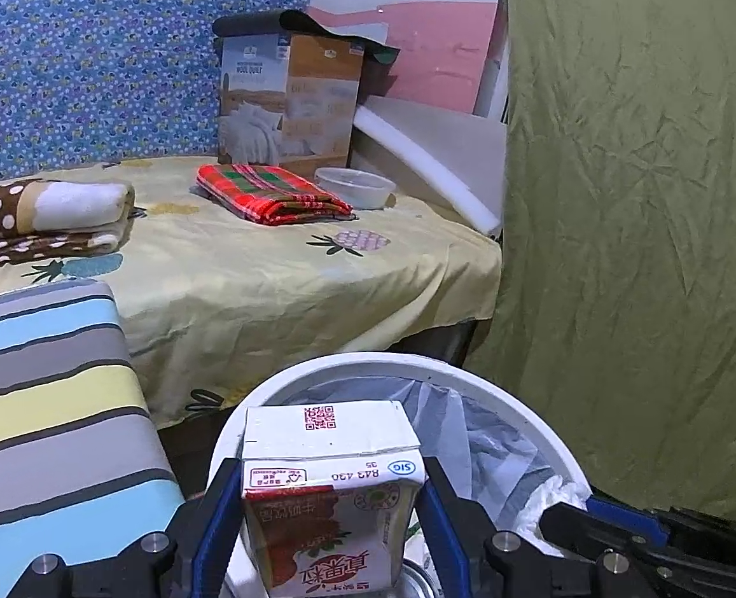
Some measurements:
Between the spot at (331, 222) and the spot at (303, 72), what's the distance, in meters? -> 0.510 m
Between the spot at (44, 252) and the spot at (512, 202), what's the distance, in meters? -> 0.990 m
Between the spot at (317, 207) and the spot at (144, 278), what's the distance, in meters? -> 0.440 m
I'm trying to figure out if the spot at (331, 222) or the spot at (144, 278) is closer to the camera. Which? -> the spot at (144, 278)
